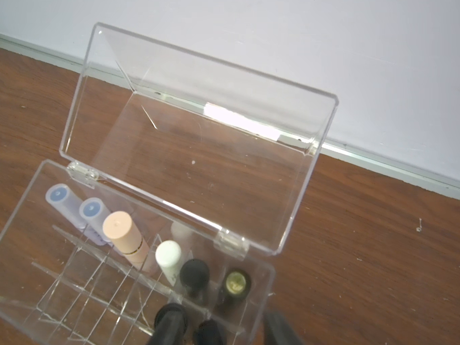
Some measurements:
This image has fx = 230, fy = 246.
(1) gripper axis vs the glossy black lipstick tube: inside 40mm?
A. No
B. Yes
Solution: A
